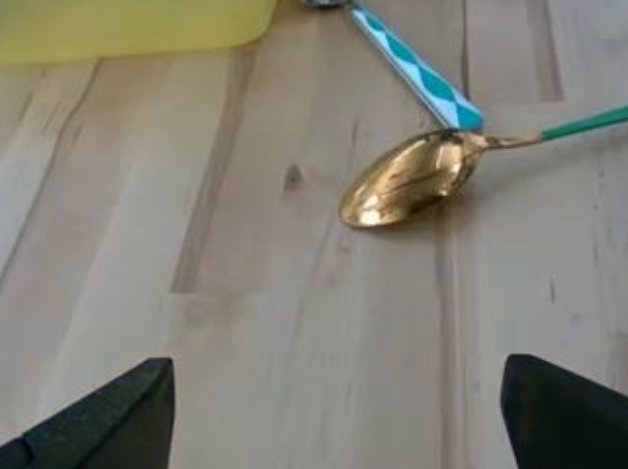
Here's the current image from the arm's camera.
1. Is the right half of the image free of the teal patterned handle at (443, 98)?
no
2. If the wrist turned the camera toward the teal patterned handle, would it be turning right or left?
right
